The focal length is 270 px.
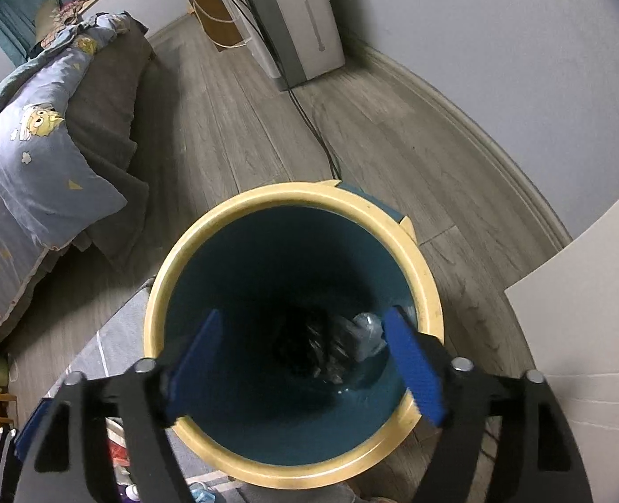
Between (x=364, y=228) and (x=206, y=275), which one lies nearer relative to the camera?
(x=364, y=228)

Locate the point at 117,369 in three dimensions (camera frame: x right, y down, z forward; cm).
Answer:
(-23.9, 15.1, 25.6)

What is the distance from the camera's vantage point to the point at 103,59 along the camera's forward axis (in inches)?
24.47

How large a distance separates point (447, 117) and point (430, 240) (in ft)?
0.94

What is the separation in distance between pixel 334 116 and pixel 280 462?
26.85 inches

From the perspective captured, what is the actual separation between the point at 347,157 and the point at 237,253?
0.38 meters

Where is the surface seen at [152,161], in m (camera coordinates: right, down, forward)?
(-0.528, -0.299, 0.771)

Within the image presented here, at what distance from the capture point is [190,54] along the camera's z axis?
1.13 m

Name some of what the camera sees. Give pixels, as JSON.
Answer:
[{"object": "white panel", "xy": [595, 307]}]

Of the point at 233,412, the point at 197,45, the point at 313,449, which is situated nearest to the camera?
the point at 313,449

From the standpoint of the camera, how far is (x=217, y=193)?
62.5 cm

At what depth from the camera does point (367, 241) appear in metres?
0.23

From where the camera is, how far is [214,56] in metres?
1.01

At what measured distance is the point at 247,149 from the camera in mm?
656

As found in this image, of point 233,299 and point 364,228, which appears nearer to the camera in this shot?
point 364,228

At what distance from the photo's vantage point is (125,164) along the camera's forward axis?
2.074ft

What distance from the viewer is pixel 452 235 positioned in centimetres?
44.3

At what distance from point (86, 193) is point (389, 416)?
61.9 cm
